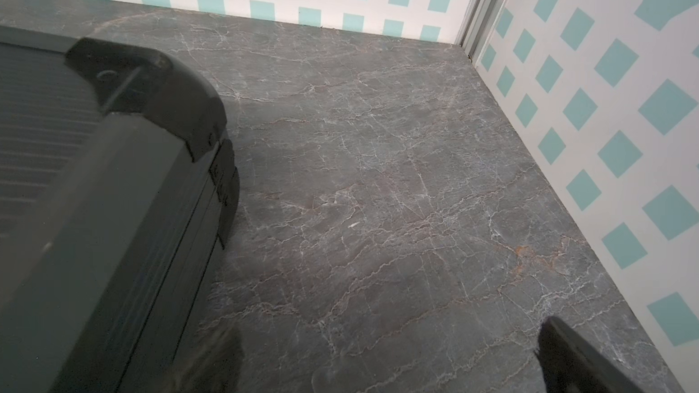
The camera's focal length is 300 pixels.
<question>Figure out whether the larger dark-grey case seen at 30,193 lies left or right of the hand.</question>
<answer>left</answer>
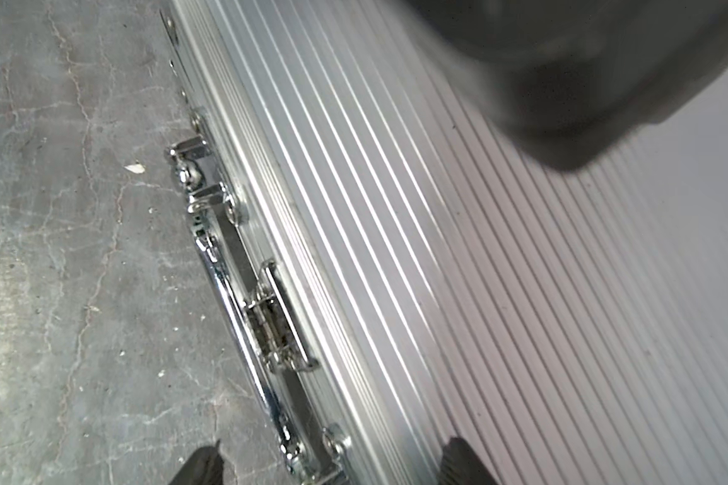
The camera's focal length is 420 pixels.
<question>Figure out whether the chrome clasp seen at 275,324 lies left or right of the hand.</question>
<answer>left</answer>
